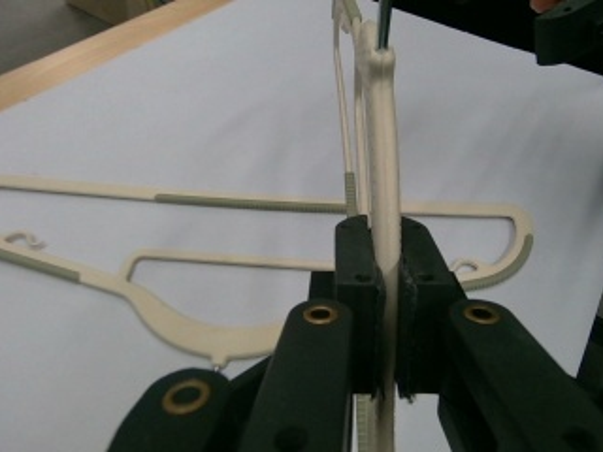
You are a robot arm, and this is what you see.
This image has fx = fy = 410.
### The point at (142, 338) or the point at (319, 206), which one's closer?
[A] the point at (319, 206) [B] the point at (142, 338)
B

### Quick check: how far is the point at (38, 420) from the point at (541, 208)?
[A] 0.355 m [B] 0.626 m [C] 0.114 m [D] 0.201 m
A

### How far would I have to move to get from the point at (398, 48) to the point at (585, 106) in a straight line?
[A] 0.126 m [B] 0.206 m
B

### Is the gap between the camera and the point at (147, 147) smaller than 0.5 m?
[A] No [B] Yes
B

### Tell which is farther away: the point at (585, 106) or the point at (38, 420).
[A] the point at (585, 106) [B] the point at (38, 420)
A

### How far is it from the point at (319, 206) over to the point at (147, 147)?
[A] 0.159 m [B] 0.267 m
A

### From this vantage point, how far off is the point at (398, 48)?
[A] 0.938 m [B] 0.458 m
B

